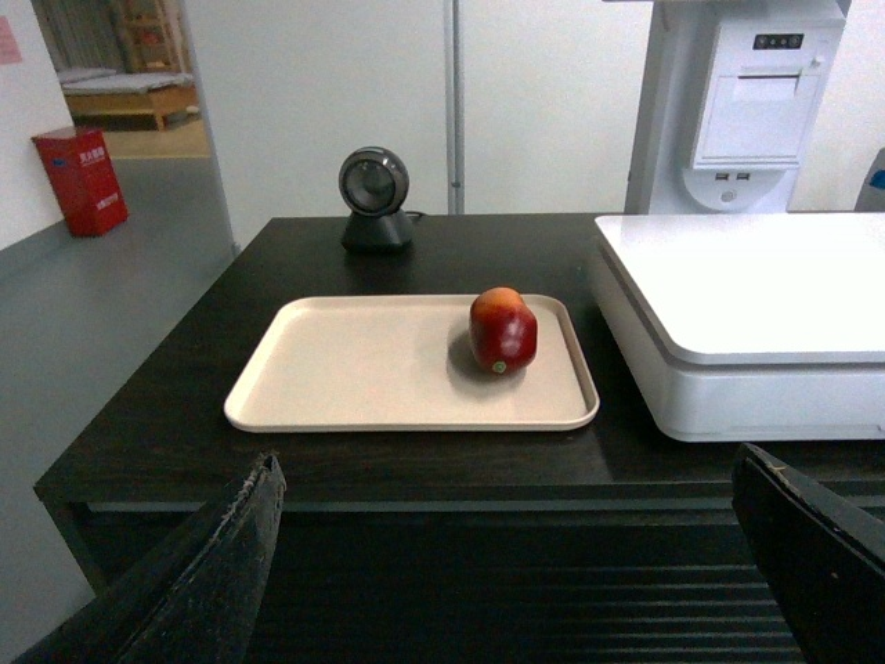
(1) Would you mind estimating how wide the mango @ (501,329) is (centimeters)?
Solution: 5.9
